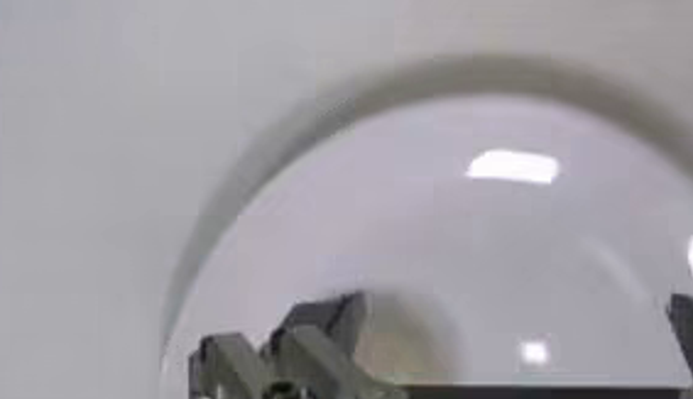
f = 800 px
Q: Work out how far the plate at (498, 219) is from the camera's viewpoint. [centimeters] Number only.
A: 41
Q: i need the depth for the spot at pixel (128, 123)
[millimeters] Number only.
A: 425
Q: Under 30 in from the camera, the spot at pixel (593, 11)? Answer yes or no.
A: yes
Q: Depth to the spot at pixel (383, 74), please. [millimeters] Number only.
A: 417
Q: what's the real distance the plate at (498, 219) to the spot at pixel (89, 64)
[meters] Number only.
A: 0.22
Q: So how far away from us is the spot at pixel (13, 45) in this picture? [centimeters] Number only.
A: 43
